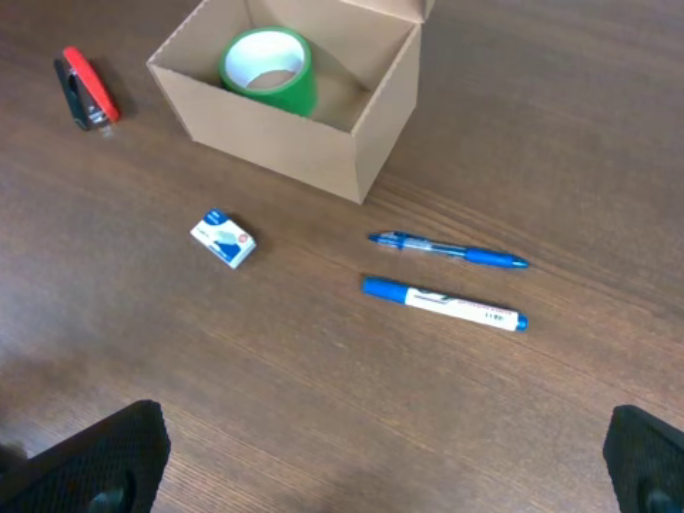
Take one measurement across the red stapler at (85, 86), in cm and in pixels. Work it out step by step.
Physical size ≈ 4.0 cm
Edge pixels: (66, 97), (100, 79)
Size in pixels = √((100 - 66)² + (97 - 79)²) = 38 px
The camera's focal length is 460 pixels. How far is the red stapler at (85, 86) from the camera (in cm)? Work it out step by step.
Depth = focal length · physical size / size in pixels = 460 · 4.0 / 38 = 48.4 cm
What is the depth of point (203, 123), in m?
0.426
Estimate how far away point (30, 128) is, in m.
0.483
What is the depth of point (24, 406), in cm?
36.7
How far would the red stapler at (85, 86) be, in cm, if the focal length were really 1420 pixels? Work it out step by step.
Depth = focal length · physical size / size in pixels = 1420 · 4.0 / 38 = 149.5 cm
